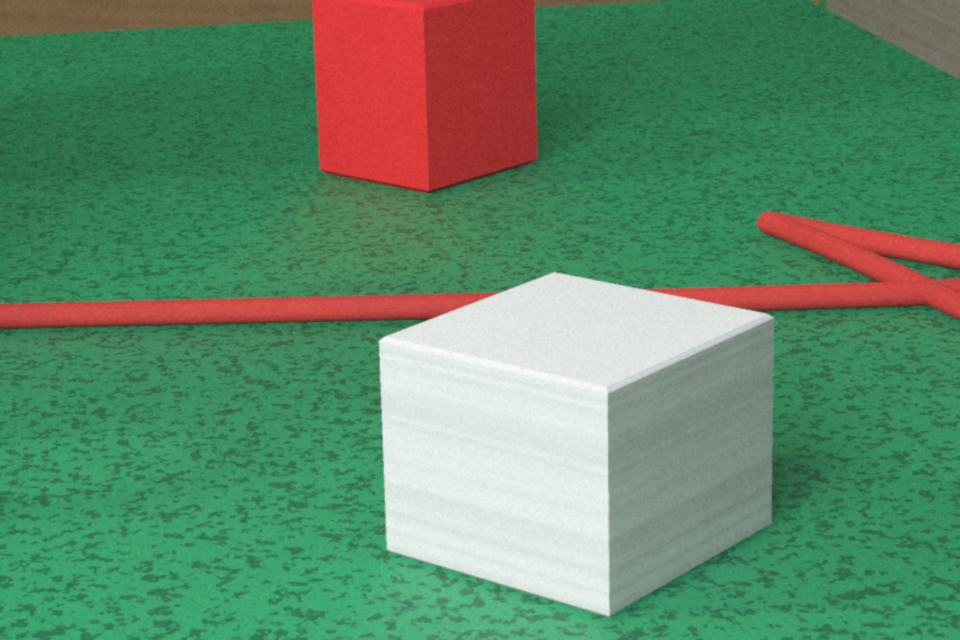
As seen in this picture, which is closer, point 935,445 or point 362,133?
point 935,445

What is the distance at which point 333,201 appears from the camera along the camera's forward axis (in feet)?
1.890

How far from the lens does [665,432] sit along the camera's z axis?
34.5cm

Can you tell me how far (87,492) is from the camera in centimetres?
39.5

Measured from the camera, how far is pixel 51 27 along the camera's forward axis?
4.991 feet

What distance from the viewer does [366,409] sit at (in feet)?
1.413

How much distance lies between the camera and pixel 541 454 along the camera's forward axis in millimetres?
342

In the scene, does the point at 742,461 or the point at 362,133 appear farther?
the point at 362,133

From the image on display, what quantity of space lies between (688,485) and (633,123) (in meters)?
0.308

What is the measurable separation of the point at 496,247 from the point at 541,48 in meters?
0.235

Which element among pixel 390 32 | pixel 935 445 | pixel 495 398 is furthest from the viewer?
pixel 390 32

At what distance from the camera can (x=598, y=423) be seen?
334mm

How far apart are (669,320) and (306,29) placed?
17.99 inches

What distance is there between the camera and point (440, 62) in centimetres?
57.4

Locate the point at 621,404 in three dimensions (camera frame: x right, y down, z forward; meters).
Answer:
(0.020, 0.012, 0.334)

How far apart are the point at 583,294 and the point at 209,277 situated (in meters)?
0.159

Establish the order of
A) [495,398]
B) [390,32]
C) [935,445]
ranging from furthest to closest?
[390,32] > [935,445] > [495,398]

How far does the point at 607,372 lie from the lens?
0.338m

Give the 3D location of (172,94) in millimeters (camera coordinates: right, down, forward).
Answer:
(-90, -66, 702)

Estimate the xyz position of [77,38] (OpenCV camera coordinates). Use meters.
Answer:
(-0.133, -0.093, 0.793)

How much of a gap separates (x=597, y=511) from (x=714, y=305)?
0.151 ft

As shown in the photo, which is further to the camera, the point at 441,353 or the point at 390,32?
the point at 390,32

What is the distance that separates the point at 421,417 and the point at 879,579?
0.072m
